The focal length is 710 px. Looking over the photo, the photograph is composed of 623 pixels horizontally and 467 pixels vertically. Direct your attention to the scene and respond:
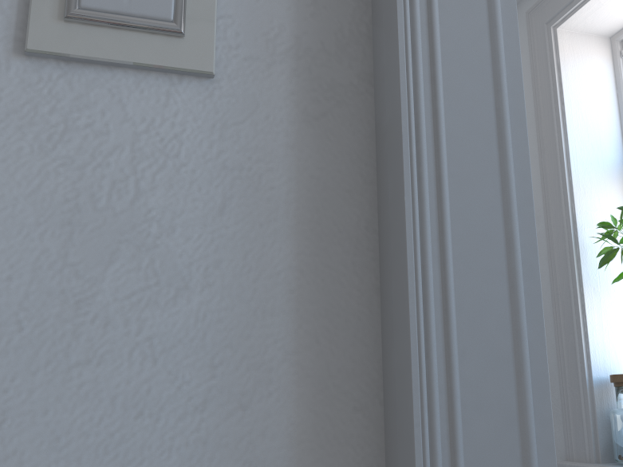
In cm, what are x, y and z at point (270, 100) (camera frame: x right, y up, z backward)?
(-3, 10, -51)

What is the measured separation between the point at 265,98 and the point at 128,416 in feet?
0.77

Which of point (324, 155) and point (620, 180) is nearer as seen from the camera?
point (324, 155)

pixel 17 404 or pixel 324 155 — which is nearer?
pixel 17 404

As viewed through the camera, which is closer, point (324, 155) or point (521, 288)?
point (521, 288)

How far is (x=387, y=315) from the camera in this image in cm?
48

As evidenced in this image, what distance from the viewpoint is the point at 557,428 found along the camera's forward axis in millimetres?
2994

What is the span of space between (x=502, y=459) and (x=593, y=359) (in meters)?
2.62

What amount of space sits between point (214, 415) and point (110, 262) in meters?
0.12

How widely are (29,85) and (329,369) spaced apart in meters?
0.27

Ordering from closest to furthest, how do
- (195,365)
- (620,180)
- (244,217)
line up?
(195,365)
(244,217)
(620,180)

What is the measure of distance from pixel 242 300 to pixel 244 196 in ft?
0.24

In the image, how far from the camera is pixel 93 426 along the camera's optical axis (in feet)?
1.41

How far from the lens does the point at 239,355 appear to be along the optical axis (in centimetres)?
46

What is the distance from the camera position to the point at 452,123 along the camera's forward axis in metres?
0.49

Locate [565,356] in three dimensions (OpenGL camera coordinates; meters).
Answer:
(1.08, -0.52, -2.95)

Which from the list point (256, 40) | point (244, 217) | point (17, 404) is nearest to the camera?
point (17, 404)

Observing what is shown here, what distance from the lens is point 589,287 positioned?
9.54ft

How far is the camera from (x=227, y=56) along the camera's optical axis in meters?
0.51

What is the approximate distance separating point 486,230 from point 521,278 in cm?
4

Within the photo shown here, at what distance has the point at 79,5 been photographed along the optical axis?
0.48m

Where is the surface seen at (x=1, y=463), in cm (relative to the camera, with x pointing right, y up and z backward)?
(-18, -13, -41)

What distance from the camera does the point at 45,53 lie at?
470 millimetres
